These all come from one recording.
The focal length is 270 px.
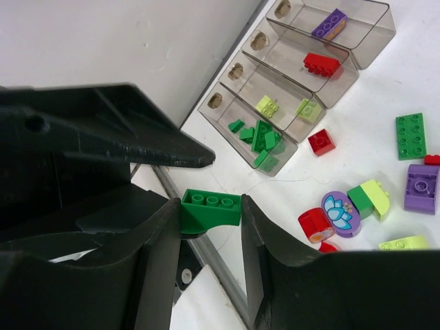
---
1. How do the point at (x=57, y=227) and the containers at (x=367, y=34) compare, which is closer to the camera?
the point at (x=57, y=227)
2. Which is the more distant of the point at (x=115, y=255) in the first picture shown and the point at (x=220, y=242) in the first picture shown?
the point at (x=220, y=242) in the first picture shown
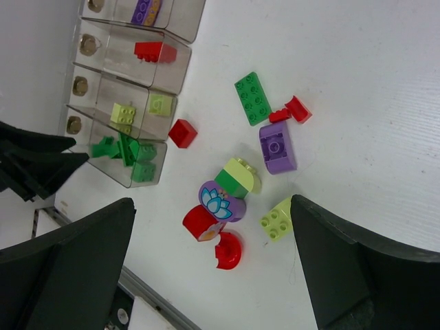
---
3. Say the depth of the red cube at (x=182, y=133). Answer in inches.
15.9 in
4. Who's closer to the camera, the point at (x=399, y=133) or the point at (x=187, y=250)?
the point at (x=399, y=133)
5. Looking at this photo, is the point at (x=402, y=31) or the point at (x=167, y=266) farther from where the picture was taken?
the point at (x=167, y=266)
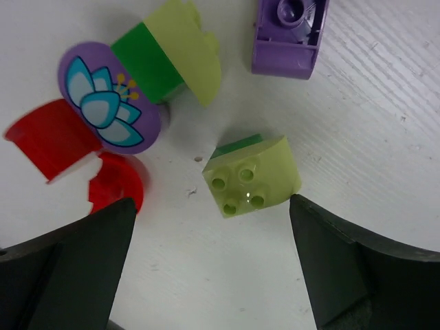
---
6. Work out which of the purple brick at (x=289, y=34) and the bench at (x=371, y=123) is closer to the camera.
the purple brick
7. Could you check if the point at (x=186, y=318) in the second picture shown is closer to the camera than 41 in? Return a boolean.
true
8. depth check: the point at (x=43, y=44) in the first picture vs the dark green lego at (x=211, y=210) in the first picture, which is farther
the point at (x=43, y=44) in the first picture
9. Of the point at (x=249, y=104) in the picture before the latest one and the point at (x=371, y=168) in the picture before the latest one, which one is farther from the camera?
the point at (x=249, y=104) in the picture before the latest one
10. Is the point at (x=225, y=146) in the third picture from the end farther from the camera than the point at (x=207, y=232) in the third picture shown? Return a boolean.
true
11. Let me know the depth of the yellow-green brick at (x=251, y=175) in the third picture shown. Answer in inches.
5.6 in
